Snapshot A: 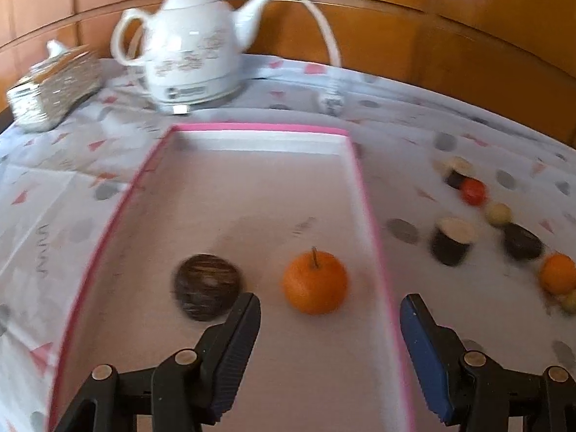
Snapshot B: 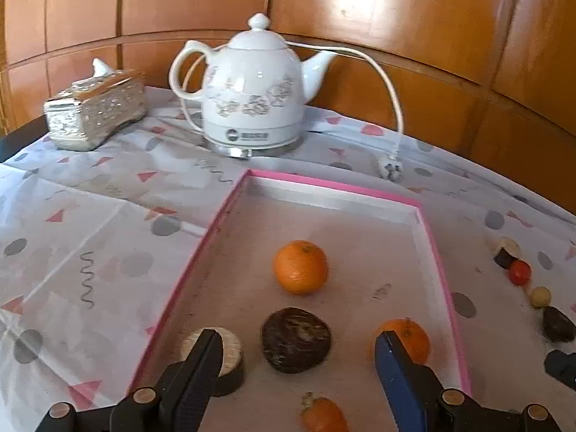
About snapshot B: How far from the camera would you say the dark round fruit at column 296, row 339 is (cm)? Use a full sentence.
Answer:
The camera sees the dark round fruit at column 296, row 339 at a depth of 17.5 centimetres.
